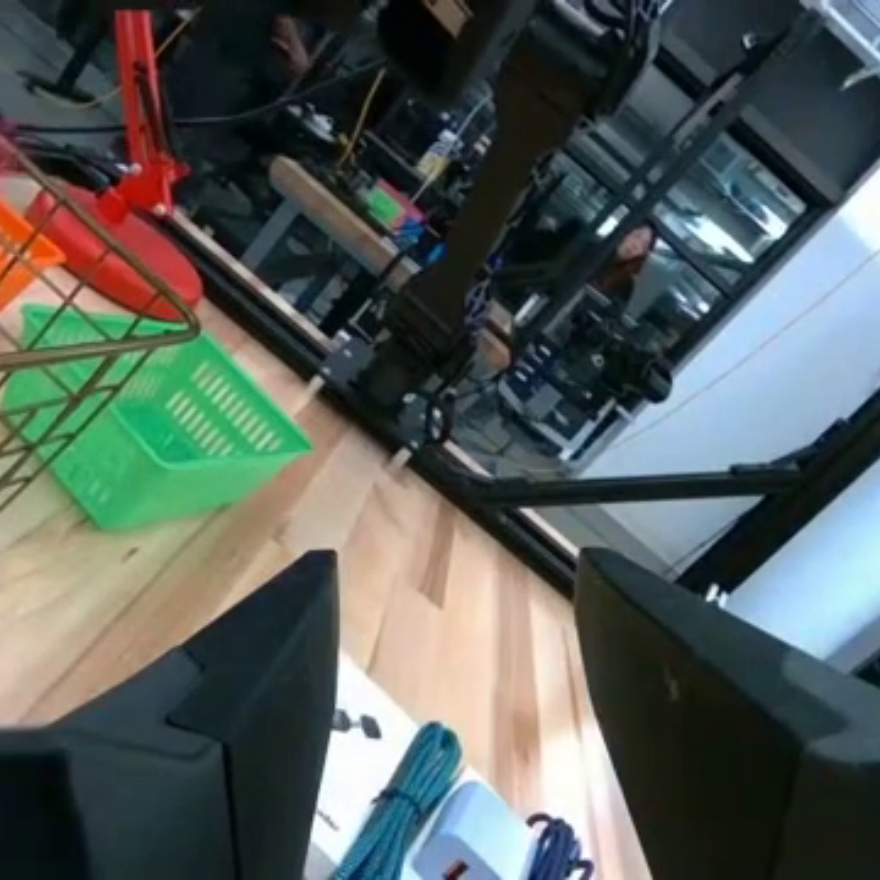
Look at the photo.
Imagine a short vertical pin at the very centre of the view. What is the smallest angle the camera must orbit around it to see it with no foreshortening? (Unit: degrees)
15 degrees

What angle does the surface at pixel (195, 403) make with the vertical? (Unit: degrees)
14 degrees

